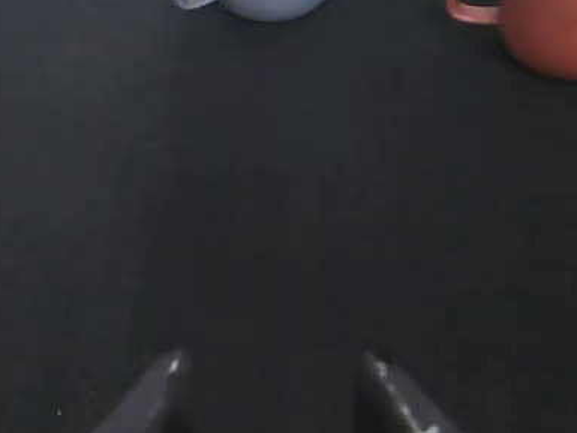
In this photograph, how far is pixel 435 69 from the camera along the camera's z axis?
0.452 metres

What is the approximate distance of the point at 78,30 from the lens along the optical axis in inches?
19.34

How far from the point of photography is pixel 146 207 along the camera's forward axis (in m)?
0.382

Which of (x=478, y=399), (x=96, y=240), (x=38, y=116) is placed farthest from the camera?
(x=38, y=116)

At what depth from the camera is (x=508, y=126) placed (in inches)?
16.38

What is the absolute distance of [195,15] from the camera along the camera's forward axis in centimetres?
49.9

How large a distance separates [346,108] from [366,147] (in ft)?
0.114

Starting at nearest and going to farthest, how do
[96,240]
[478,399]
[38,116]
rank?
[478,399] → [96,240] → [38,116]

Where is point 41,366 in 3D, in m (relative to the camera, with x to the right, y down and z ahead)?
(-0.109, 0.066, 0.320)

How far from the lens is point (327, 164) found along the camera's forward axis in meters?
0.400

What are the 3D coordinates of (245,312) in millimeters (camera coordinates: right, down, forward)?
(-20, 44, 337)

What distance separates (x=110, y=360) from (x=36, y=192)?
0.118 meters

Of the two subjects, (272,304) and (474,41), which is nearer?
(272,304)

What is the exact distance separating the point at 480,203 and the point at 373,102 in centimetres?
9.4

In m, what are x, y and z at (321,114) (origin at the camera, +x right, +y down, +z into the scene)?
(0.019, -0.059, 0.427)

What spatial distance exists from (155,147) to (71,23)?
0.481 feet

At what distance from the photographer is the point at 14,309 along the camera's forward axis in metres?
0.341

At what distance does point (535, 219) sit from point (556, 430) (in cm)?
11.1

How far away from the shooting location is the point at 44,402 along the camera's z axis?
309 millimetres

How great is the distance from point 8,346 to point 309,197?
16.3cm

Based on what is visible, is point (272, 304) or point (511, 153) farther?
point (511, 153)

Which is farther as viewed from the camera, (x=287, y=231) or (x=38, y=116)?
(x=38, y=116)

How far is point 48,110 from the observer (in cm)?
43.7
